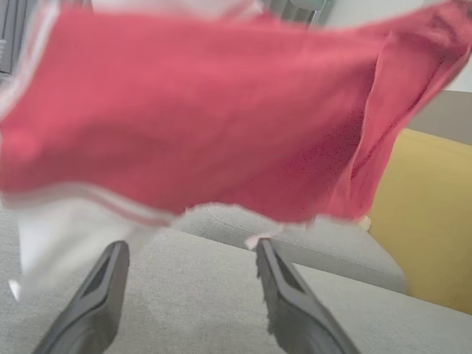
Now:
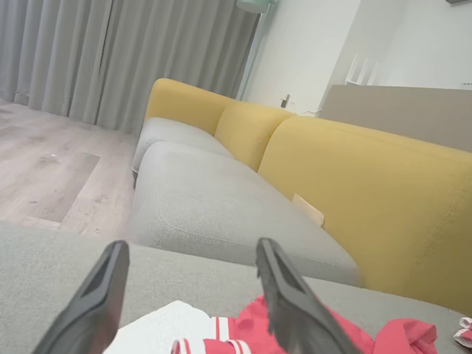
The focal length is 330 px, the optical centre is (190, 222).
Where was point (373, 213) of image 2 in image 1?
[425, 221]
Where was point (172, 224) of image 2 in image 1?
[218, 217]
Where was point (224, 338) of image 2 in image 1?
hidden
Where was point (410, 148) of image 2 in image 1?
[471, 156]
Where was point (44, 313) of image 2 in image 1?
hidden
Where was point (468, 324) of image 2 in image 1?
out of view
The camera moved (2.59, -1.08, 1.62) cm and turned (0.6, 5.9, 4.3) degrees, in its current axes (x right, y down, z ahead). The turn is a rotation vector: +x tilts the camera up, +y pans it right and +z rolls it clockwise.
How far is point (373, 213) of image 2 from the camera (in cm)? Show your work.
In image 1: (425, 221)
Lens distortion: small
With the camera's turn undone = (425, 221) rotated by (-0.6, -5.9, -4.3) degrees = (377, 209)
Disparity in x = 377 - 373 = 4 px, too small to triangulate
Depth ~ 90.1 cm
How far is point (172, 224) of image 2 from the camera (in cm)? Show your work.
In image 1: (218, 217)
Lens distortion: small
With the camera's turn undone = (218, 217) rotated by (-0.6, -5.9, -4.3) degrees = (184, 220)
Disparity in x = 184 - 172 = 12 px
Pixels from centre = 184 - 190 = -6 px
Depth = (focal length * move right - pixels from centre * move ahead) / disparity = (330 * 2.59 - (-6) * 1.62) / 12 = (854.7 - (-9.72)) / 12 = 864.42 / 12 = 72.0 cm
